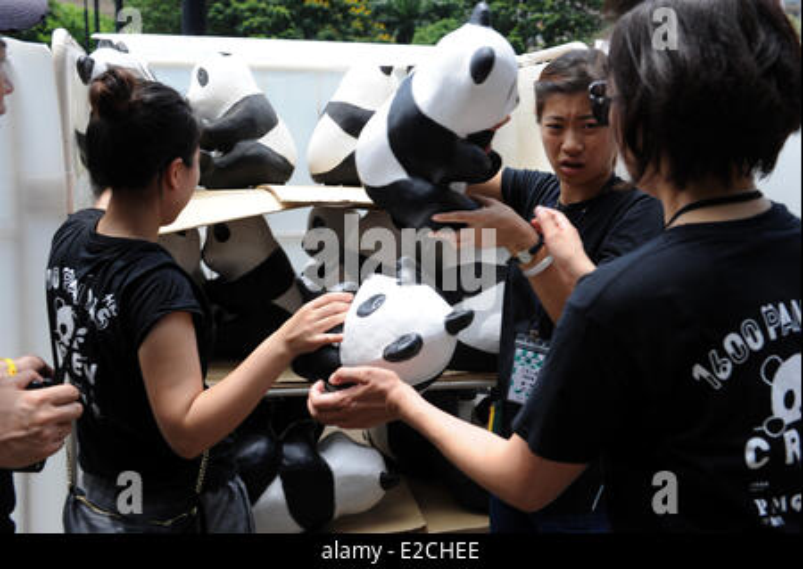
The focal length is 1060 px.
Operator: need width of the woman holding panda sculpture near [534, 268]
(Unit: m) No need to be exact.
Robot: 0.37 m wide.
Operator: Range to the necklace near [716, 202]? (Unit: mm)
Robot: It's about 1296 mm away.
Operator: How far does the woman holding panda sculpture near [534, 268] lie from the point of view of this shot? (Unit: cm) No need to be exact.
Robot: Estimated at 171 cm.
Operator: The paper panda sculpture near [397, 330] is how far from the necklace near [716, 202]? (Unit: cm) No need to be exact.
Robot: Estimated: 54 cm.
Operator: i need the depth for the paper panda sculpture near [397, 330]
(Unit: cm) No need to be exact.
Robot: I'd estimate 162 cm.
